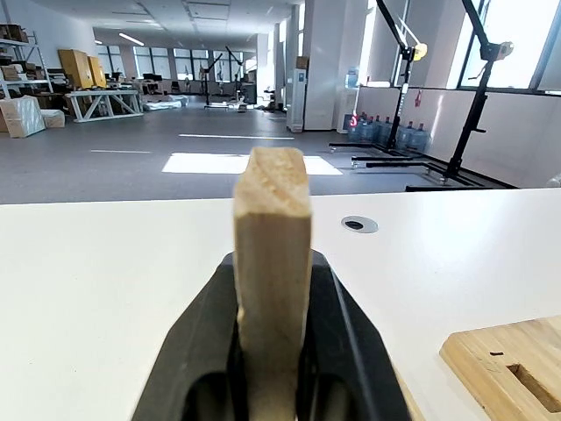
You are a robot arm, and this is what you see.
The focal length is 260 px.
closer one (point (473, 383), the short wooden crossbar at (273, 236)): The short wooden crossbar at (273, 236)
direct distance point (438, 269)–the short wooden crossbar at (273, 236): 33.4 cm
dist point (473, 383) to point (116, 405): 25.3 cm
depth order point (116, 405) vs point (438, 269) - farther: Point (438, 269)
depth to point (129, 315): 24.8 cm
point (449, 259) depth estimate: 34.5 cm
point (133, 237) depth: 35.8 cm
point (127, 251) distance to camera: 33.3 cm
